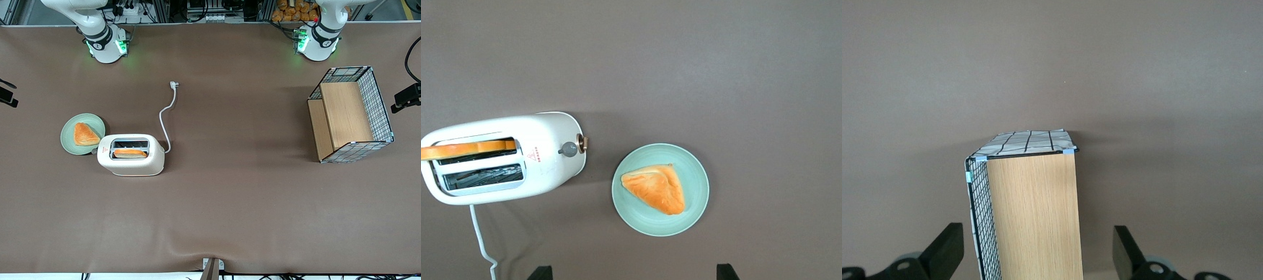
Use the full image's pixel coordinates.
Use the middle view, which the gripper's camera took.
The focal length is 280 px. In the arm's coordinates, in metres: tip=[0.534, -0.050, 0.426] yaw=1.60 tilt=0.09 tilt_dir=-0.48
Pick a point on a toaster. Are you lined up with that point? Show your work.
Toaster: at (550, 167)
Spot straight below the gripper: (659, 152)
Offset right in the picture: about -0.162 m
Offset up in the picture: about 0.001 m
Picture right, in the arm's axes = (cos(yaw), sin(yaw)) = (cos(1.60), sin(1.60)) = (-0.029, 1.000)
Picture up, in the arm's axes = (-sin(yaw), cos(yaw)) = (-1.000, -0.029)
Move = offset right * picture right + offset up * picture up = -0.162 * (-0.029, 1.000) + 0.001 * (-1.000, -0.029) = (0.004, -0.162) m
New position = tip + move = (0.534, -0.050) + (0.004, -0.162) = (0.538, -0.212) m
Distance to move = sqrt(0.004^2 + (-0.162)^2) = 0.162 m
Lined up (within 0.02 m)? 0.162 >= 0.02, so no
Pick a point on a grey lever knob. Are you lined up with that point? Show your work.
Grey lever knob: at (569, 147)
Spot straight below the gripper: (659, 152)
Offset right in the picture: about -0.136 m
Offset up in the picture: about 0.028 m
Picture right, in the arm's axes = (cos(yaw), sin(yaw)) = (cos(1.60), sin(1.60)) = (-0.029, 1.000)
Picture up, in the arm's axes = (-sin(yaw), cos(yaw)) = (-1.000, -0.029)
Move = offset right * picture right + offset up * picture up = -0.136 * (-0.029, 1.000) + 0.028 * (-1.000, -0.029) = (-0.024, -0.137) m
New position = tip + move = (0.534, -0.050) + (-0.024, -0.137) = (0.510, -0.187) m
Distance to move = sqrt((-0.024)^2 + (-0.137)^2) = 0.139 m
Lined up (within 0.02 m)? 0.139 >= 0.02, so no
